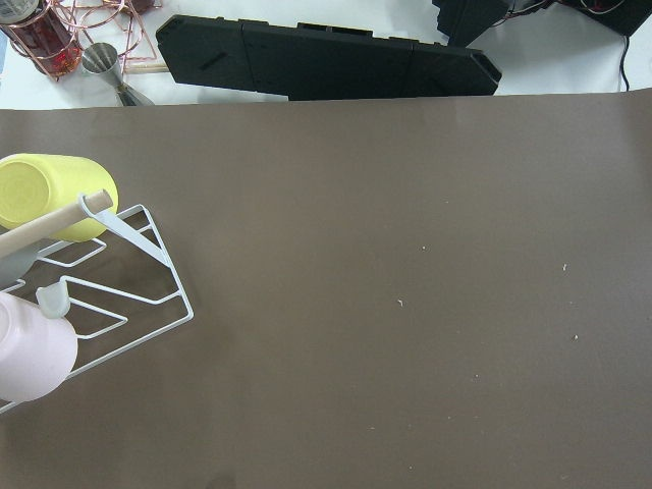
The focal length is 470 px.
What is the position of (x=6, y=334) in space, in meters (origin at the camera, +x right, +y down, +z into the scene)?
(-0.214, 0.058, 0.315)

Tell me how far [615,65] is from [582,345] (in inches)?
17.52

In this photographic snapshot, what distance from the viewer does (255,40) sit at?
0.519m

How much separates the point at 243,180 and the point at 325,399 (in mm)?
243

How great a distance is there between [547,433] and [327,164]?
34.7cm

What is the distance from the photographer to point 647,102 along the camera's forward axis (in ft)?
1.767

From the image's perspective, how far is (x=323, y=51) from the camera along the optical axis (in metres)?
0.522

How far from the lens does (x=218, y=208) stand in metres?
0.505

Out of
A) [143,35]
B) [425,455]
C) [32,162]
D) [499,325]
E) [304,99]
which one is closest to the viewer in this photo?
[32,162]

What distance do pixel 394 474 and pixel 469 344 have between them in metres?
0.142

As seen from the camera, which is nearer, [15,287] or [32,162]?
[32,162]

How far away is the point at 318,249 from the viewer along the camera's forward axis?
19.48 inches

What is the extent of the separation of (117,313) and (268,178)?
0.207 metres

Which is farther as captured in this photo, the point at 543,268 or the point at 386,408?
the point at 543,268

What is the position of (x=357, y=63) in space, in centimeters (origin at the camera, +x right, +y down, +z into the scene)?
(3.4, -20.7, 53.3)

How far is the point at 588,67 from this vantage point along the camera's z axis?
2.220 ft

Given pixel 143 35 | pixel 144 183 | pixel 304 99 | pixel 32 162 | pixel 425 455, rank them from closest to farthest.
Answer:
pixel 32 162, pixel 425 455, pixel 144 183, pixel 304 99, pixel 143 35

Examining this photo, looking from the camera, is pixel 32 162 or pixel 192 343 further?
pixel 192 343

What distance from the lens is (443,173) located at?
1.697ft

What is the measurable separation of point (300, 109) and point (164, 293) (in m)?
0.249

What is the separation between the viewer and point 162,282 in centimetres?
48.3

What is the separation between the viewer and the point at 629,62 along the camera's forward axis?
0.680 m

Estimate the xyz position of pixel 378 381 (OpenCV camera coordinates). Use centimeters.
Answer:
(5.0, 13.1, 46.2)
